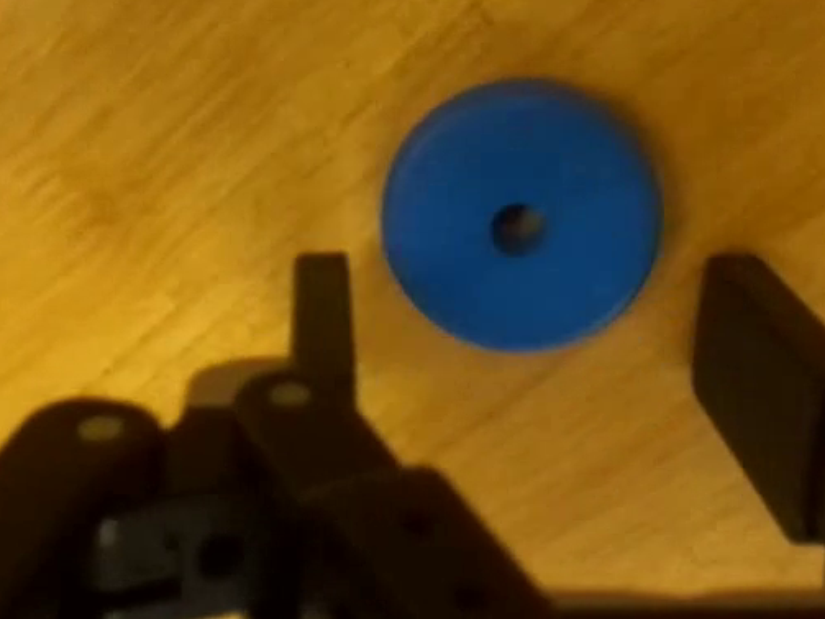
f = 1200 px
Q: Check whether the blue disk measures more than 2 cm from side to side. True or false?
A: true
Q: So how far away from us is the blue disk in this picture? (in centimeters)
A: Approximately 16.5 cm.
